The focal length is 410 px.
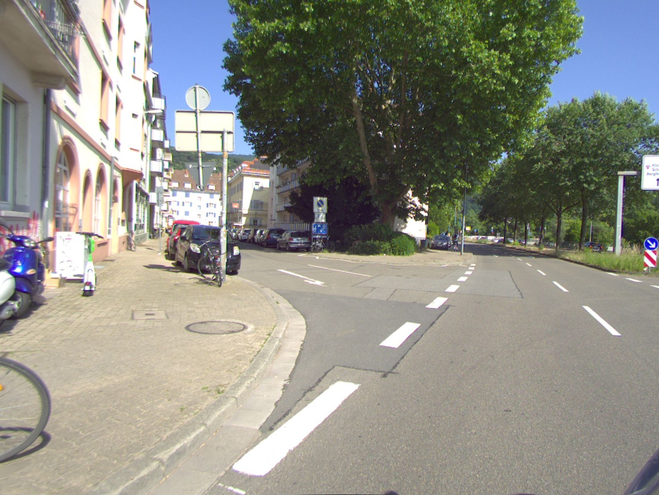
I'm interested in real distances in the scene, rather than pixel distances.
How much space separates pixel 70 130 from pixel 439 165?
17743mm

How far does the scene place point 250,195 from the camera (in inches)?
3037

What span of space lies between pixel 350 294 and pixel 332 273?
15.2 ft

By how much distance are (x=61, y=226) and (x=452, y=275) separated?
41.0ft

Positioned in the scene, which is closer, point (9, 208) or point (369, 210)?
point (9, 208)

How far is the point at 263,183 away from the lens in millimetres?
77835

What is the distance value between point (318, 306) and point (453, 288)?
4.74 metres

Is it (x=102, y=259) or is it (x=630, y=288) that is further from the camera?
(x=102, y=259)

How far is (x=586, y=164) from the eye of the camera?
29.5 meters

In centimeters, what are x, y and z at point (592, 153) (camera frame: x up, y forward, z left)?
(677, 2973, -1972)

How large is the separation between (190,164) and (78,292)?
399cm

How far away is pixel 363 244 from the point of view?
85.4ft

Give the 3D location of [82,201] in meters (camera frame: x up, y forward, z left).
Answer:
(1.32, 12.49, 7.34)

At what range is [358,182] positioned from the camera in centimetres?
3341

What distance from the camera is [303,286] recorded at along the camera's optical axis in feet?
36.1

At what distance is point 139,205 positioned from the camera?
29.5 meters

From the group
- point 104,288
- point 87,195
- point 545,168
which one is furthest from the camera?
point 545,168

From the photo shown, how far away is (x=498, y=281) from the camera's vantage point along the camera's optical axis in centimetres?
1342

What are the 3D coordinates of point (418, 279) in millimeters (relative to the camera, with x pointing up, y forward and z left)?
(-1003, 13342, -2921)

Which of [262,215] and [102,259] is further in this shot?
[262,215]

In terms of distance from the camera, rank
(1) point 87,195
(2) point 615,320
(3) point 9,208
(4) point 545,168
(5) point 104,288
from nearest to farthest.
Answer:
1. (2) point 615,320
2. (3) point 9,208
3. (5) point 104,288
4. (1) point 87,195
5. (4) point 545,168

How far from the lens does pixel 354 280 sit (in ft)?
42.1

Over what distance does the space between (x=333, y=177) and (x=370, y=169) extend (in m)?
4.27
